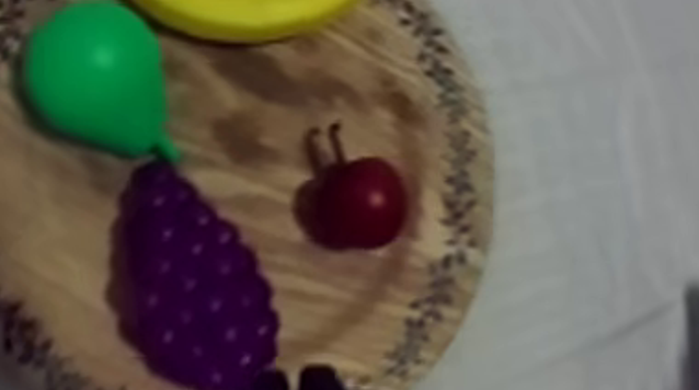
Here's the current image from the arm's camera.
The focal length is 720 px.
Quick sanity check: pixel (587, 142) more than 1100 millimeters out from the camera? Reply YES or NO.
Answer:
NO
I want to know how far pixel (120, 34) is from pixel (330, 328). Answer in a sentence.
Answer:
The straight-line distance between pixel (120, 34) and pixel (330, 328) is 195 millimeters.
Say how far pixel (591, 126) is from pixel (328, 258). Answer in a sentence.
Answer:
Measured in 3D, the distance from pixel (591, 126) to pixel (328, 258) is 230 millimeters.
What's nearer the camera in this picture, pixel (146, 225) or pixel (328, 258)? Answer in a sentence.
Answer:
Comparing pixel (146, 225) and pixel (328, 258), the smaller distance from the camera belongs to pixel (146, 225).
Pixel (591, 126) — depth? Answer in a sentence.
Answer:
In this image, the depth of pixel (591, 126) is roughly 500 millimeters.
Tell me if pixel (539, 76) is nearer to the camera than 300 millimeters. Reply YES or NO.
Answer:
NO
